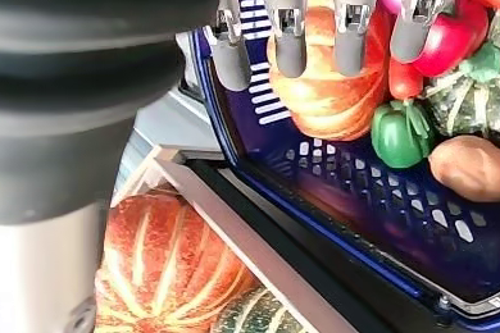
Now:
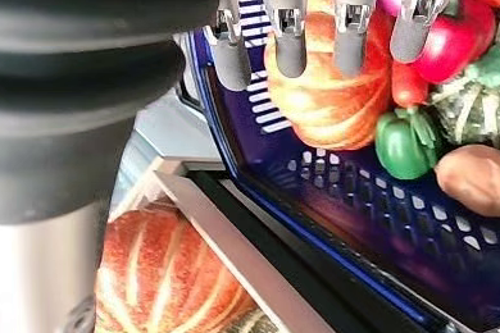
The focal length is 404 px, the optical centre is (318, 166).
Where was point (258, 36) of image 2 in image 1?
[258, 30]
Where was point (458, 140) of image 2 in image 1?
[449, 131]
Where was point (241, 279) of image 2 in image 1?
[245, 259]
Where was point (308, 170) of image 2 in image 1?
[306, 160]
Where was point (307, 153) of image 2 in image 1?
[304, 143]
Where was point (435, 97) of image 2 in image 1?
[429, 91]
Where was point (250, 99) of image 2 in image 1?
[250, 90]
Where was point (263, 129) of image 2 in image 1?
[262, 120]
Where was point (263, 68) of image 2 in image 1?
[265, 60]
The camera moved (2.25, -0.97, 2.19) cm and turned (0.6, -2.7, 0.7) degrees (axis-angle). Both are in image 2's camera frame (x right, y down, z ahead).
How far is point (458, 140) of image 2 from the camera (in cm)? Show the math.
Same point in image 1: (449, 131)
Lens distortion: small
Without the rotation = (449, 131) rotated by (-0.6, 2.7, -0.7) degrees = (470, 133)
Disparity in x = 470 − 458 = 12 px
Pixels from centre = 470 − 318 = 152 px
Depth = (focal length × move right − pixels from centre × move ahead) ÷ disparity = (404 × 2.25 − 152 × 2.19) ÷ 12 = (909 − 332.88) ÷ 12 = 576.12 ÷ 12 = 48.0 cm
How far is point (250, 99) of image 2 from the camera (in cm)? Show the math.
Same point in image 1: (250, 90)
Lens distortion: small
Without the rotation = (250, 90) rotated by (-0.6, 2.7, -0.7) degrees = (269, 96)
Disparity in x = 269 − 250 = 19 px
Pixels from centre = 269 − 318 = -49 px
Depth = (focal length × move right − pixels from centre × move ahead) ÷ disparity = (404 × 2.25 − (-49) × 2.19) ÷ 19 = (909 − (-107.31)) ÷ 19 = 1016.31 ÷ 19 = 53.5 cm
